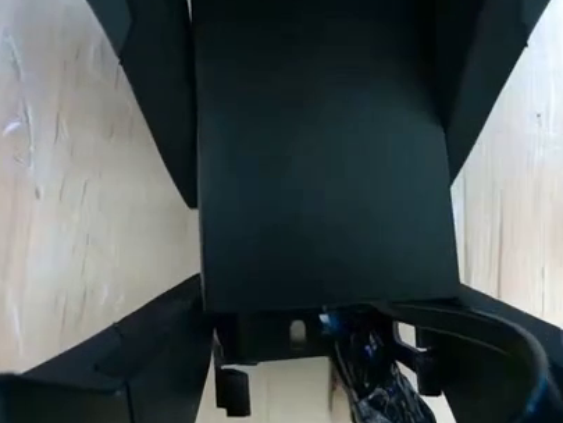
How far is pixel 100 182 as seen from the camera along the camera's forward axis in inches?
5.10

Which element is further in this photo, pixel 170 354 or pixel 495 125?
pixel 495 125

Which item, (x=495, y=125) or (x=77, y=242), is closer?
(x=77, y=242)

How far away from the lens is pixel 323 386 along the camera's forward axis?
0.136 m

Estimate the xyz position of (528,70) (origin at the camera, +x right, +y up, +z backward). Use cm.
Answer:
(8.8, 5.0, -16.2)

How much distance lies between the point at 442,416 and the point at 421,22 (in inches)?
3.11

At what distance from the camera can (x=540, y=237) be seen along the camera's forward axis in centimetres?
15.7

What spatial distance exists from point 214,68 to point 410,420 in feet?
0.290

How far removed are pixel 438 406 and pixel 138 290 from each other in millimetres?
84

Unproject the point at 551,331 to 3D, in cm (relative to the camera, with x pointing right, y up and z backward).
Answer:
(4.3, -1.9, -7.4)

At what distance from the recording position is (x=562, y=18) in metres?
0.167

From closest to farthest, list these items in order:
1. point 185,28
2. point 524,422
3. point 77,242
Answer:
1. point 524,422
2. point 185,28
3. point 77,242

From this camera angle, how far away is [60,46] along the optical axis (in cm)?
13.1

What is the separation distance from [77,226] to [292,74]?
0.078 metres

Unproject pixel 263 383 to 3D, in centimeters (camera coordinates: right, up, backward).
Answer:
(-0.6, -5.1, -13.3)

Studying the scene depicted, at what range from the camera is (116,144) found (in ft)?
0.432

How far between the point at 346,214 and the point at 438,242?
0.75 inches

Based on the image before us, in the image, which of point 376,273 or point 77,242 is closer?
point 376,273

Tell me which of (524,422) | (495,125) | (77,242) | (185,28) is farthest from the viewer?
(495,125)

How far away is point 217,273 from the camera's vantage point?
0.085m

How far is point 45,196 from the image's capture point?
0.414ft

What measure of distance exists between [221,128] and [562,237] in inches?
5.19

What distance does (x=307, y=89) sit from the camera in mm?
91
